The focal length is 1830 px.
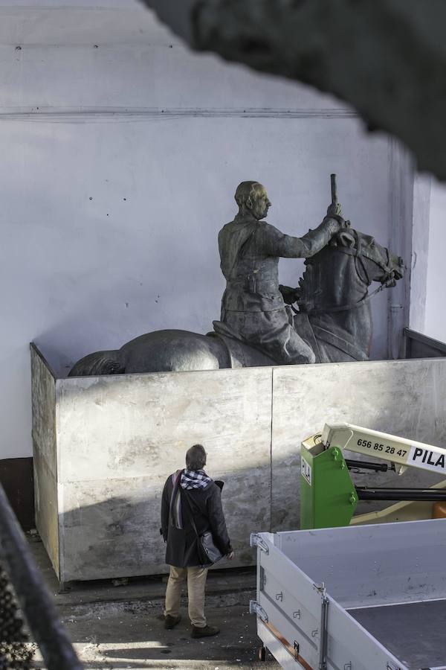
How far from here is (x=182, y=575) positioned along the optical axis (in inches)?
474

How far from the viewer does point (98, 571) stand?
13594mm

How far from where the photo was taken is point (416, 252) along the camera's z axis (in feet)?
58.1

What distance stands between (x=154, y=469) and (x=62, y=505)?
2.37ft

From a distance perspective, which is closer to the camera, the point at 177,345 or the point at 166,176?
the point at 177,345

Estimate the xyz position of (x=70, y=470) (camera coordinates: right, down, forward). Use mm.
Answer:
(-1092, 975, 13164)

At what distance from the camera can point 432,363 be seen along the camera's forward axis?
14.5 m

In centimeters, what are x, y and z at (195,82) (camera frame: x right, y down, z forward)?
(-25, -224, 1628)

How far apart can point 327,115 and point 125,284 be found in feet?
8.56

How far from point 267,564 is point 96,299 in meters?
6.21

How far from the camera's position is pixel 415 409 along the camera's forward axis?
14539mm

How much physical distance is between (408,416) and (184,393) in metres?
2.12

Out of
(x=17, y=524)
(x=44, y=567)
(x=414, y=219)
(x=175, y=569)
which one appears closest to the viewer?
(x=17, y=524)

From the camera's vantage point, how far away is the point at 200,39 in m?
1.25

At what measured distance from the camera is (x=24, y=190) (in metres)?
15.4

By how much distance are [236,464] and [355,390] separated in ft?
3.66

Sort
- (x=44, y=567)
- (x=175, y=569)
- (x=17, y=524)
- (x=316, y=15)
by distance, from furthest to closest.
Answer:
1. (x=44, y=567)
2. (x=175, y=569)
3. (x=17, y=524)
4. (x=316, y=15)

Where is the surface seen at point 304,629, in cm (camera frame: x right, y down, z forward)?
(41, 150, 934)

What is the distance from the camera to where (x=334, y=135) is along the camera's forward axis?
17422 mm

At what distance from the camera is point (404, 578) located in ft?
37.3

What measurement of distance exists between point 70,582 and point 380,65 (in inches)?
511

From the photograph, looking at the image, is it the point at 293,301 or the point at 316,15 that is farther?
the point at 293,301

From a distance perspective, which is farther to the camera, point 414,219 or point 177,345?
point 414,219
